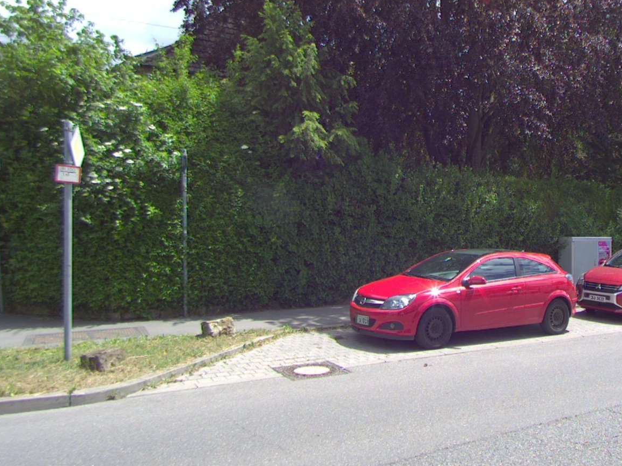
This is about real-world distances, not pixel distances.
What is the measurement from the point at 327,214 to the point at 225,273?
256 centimetres

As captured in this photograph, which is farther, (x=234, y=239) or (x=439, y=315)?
(x=234, y=239)

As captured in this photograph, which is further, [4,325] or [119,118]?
[119,118]

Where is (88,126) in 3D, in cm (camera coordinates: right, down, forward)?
(-405, -190, 1033)

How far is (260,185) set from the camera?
11157mm

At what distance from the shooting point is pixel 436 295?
25.3 ft

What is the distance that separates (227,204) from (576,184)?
36.8 ft

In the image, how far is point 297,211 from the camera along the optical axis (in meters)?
11.4

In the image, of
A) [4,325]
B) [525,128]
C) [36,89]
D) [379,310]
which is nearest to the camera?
[379,310]

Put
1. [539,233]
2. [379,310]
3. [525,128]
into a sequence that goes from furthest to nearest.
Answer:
[539,233]
[525,128]
[379,310]

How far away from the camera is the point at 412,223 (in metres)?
12.5

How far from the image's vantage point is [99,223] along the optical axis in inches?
393

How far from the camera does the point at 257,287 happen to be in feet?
36.1

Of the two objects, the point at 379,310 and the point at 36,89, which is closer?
the point at 379,310

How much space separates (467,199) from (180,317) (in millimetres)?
7532

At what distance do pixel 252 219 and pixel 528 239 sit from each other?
7.90 m

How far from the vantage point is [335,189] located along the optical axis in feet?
38.7

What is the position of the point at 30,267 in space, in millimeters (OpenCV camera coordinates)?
(-5093, 600, 10462)

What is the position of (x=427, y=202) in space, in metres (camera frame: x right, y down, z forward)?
(2.90, -0.73, 12.86)

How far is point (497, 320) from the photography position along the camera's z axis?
823 cm

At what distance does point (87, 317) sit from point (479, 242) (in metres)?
9.06

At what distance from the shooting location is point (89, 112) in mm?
10315

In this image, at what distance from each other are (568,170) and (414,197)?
30.4 ft
